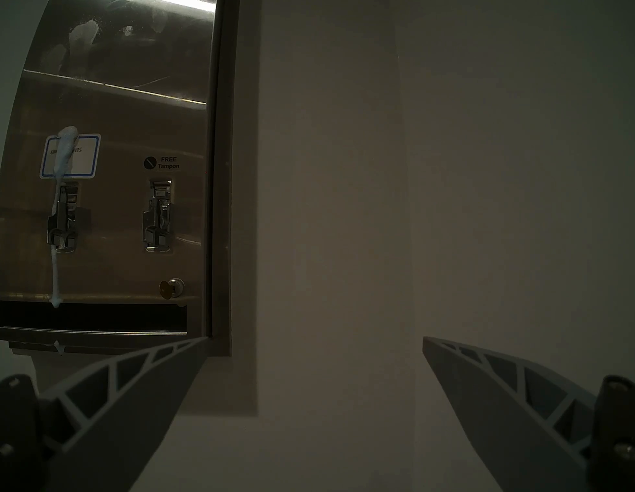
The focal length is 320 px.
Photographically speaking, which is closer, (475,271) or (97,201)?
(97,201)

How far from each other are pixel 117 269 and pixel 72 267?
6.0 centimetres

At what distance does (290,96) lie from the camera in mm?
453

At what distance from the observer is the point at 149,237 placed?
14.22 inches

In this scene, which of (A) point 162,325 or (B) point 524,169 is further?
(B) point 524,169

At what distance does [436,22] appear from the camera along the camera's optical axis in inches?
18.39

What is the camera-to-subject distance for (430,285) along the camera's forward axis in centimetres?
43.6

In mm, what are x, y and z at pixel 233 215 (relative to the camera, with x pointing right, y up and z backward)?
(-114, 42, -428)

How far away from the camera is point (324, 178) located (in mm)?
444

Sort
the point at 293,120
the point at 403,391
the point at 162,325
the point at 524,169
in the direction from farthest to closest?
the point at 293,120 > the point at 403,391 > the point at 524,169 > the point at 162,325

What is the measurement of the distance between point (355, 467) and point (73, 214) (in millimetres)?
493

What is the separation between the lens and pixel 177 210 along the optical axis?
367 mm

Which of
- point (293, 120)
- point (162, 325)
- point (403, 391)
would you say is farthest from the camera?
point (293, 120)

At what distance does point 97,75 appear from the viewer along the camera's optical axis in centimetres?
37.7

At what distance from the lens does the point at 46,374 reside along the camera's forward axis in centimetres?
38.1

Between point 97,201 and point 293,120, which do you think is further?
point 293,120

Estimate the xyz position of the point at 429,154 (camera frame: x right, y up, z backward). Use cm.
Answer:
(16.4, 13.4, -45.6)

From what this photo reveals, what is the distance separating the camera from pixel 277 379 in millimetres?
406

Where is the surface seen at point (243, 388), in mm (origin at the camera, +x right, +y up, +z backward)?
(-97, -189, -401)

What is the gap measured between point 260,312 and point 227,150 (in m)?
0.223

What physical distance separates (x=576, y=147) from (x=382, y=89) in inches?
10.87

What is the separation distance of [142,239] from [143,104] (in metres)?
0.173

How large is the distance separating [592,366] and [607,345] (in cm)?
2.8
